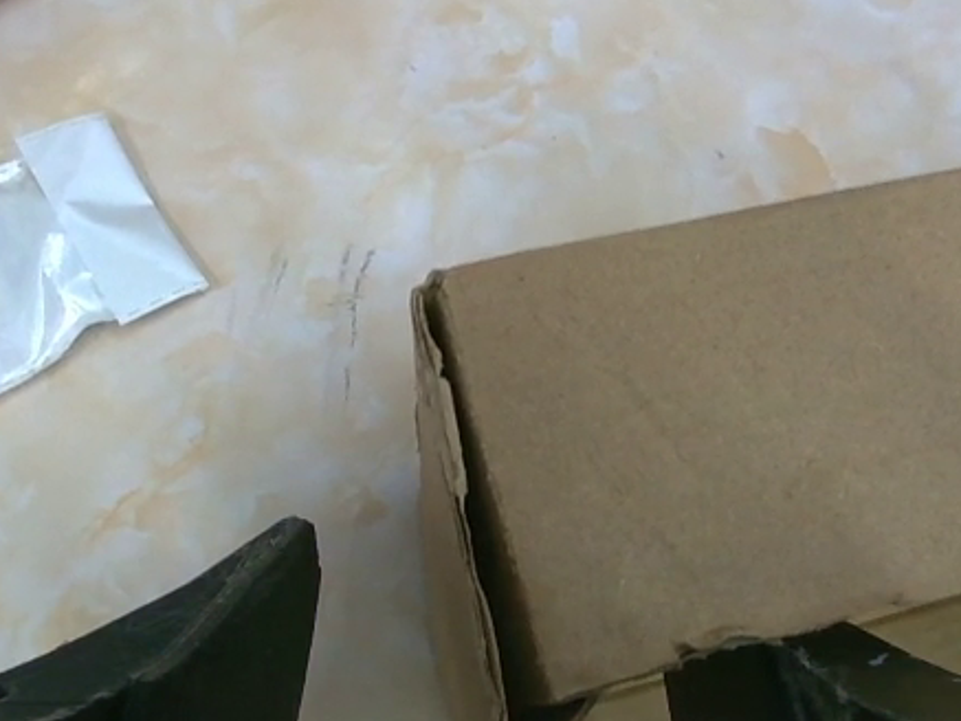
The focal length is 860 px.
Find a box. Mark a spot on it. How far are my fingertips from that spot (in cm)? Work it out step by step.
Where the fingertips would meet: pixel (480, 538), depth ≈ 14.9 cm
Box: pixel (808, 414), depth ≈ 9.7 cm
Ahead = object depth − fingertip depth = 9.7 − 14.9 = -5.2 cm
Right of the fingertips ≈ 3.7 cm
Down from the fingertips ≈ -2.1 cm
Distance = √(ahead² + right² + down²) = √((-5.2)² + 3.7² + (-2.1)²) = 6.7 cm
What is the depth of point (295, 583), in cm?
13.2
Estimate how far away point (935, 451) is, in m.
0.097
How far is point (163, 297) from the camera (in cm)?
18.6
